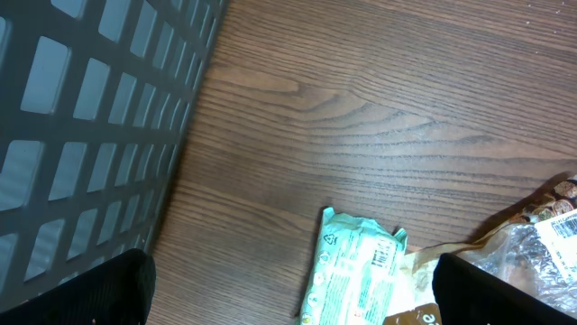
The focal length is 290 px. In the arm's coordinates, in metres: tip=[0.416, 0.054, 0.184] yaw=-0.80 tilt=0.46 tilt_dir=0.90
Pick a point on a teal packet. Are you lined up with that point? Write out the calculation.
Teal packet: at (359, 254)
Where the gripper would land: (300, 198)
Error right in the picture ≈ 0.052 m
Error up in the picture ≈ -0.045 m
Picture right, in the arm's axes = (cos(yaw), sin(yaw)) = (cos(-0.80), sin(-0.80)) = (0.697, -0.717)
Picture up, in the arm's axes = (-sin(yaw), cos(yaw)) = (0.717, 0.697)
Move = error right × picture right + error up × picture up = 0.052 × (0.697, -0.717) + (-0.045) × (0.717, 0.697) = (0.004, -0.069) m
Goal = tip + move = (0.416, 0.054) + (0.004, -0.069) = (0.420, -0.015) m
Length of the move = √(0.004² + (-0.069)²) = 0.069 m
Lined up (within 0.02 m)? 0.069 ≥ 0.02, so no
